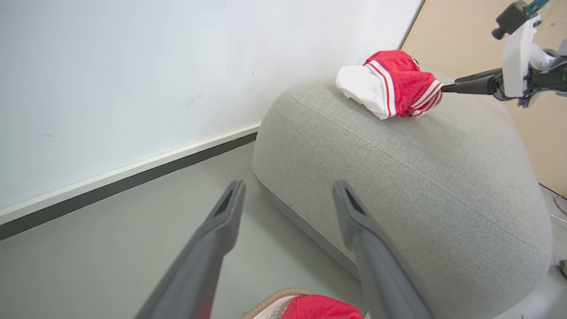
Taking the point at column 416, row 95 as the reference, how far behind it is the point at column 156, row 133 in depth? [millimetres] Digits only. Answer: 159
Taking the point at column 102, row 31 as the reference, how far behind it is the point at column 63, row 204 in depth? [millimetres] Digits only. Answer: 103
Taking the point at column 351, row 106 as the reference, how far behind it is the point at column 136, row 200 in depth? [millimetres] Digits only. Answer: 120
